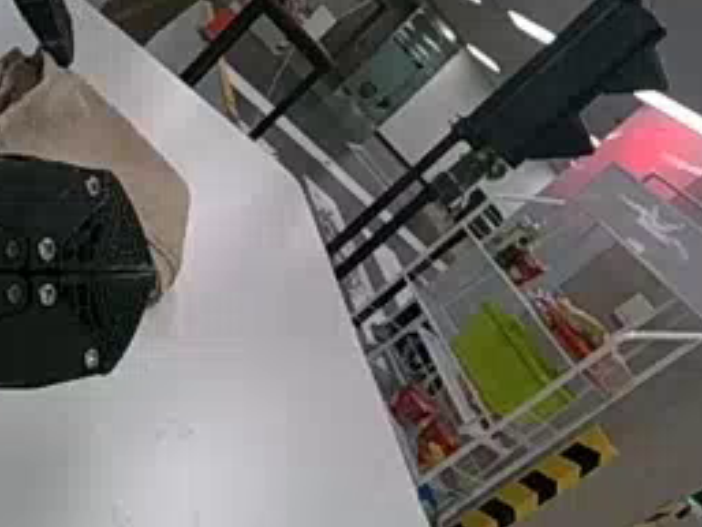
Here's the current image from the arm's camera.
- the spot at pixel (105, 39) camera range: 79.4 centimetres
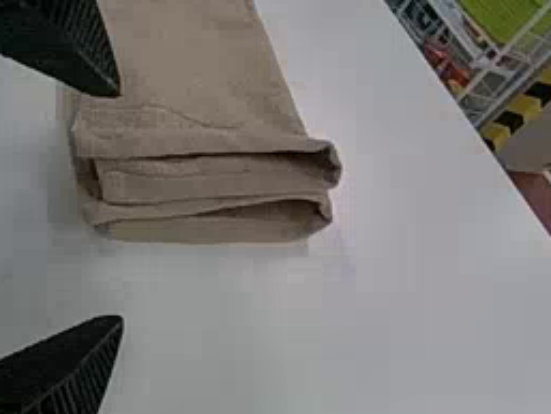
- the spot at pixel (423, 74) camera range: 62.3 centimetres
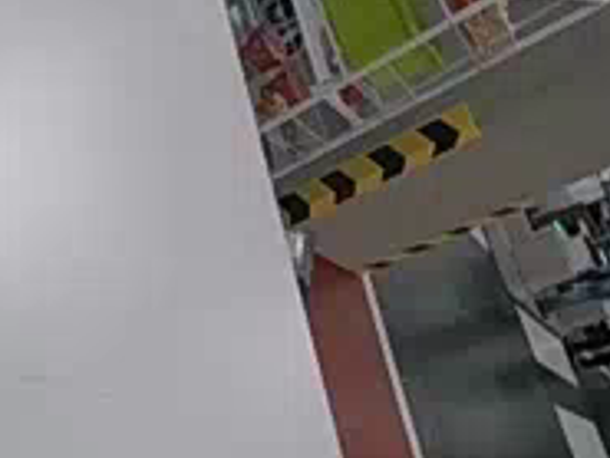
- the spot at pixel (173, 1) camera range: 67.2 centimetres
